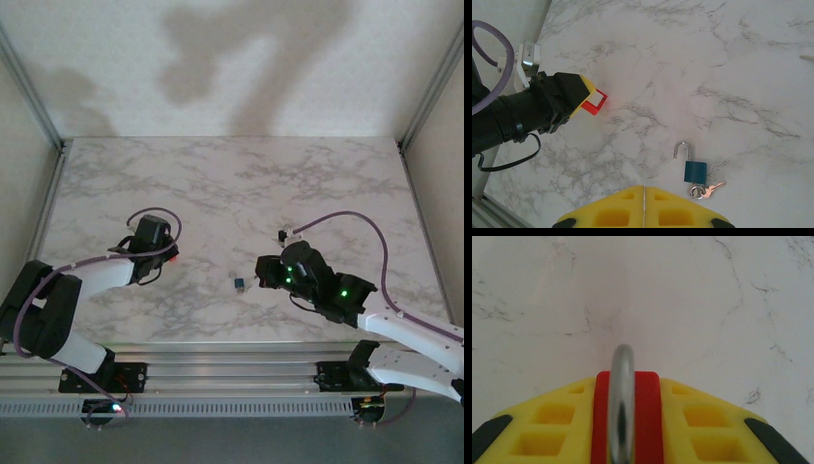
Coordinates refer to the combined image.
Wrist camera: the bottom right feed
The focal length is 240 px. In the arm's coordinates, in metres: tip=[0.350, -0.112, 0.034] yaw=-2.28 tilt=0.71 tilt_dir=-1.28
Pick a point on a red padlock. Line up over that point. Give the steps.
Red padlock: pixel (645, 416)
Spot straight below the gripper: (627, 392)
Gap right in the picture ≈ -0.004 m
Gap up in the picture ≈ -0.002 m
Picture right, in the arm's axes = (cos(yaw), sin(yaw)) = (cos(-2.28), sin(-2.28)) = (-0.651, -0.759)
Picture up, in the arm's axes = (-sin(yaw), cos(yaw)) = (0.759, -0.651)
Move = gap right * picture right + gap up * picture up = -0.004 * (-0.651, -0.759) + (-0.002) * (0.759, -0.651) = (0.001, 0.004) m
Goal = tip + move = (0.350, -0.112) + (0.001, 0.004) = (0.351, -0.108) m
Distance to move = sqrt(0.001^2 + 0.004^2) = 0.004 m
Lined up to begin with (within 0.02 m)? 0.004 < 0.02, so yes
